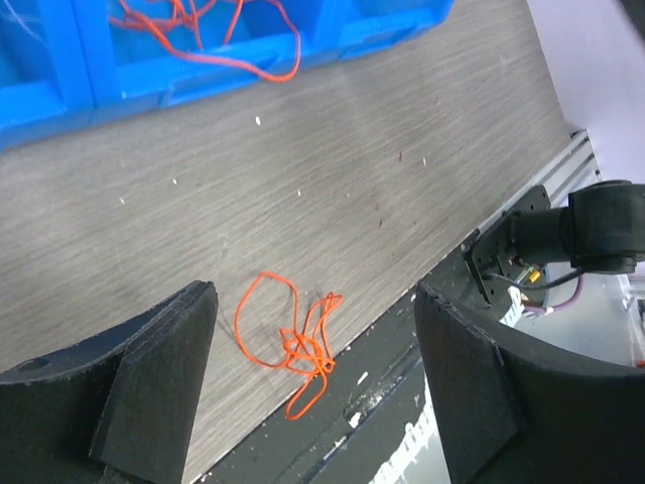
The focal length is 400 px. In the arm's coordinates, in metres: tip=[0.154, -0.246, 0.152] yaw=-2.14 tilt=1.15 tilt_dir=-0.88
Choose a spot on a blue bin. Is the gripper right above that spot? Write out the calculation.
Blue bin: at (45, 93)
Spot straight below the gripper: (199, 301)
Gap right in the image ~ -0.093 m
Gap up in the image ~ 0.086 m
Image right, in the arm's axes = (cos(yaw), sin(yaw)) = (cos(-2.14), sin(-2.14)) = (-0.539, -0.842)
Image up, in the arm's axes = (-sin(yaw), cos(yaw)) = (0.842, -0.539)
Move = gap right * image right + gap up * image up = -0.093 * (-0.539, -0.842) + 0.086 * (0.842, -0.539) = (0.123, 0.032) m
Target = tip + move = (0.154, -0.246) + (0.123, 0.032) = (0.277, -0.214) m
Length of the move = sqrt(0.123**2 + 0.032**2) = 0.127 m
Lined up (within 0.02 m)? 0.127 >= 0.02, so no
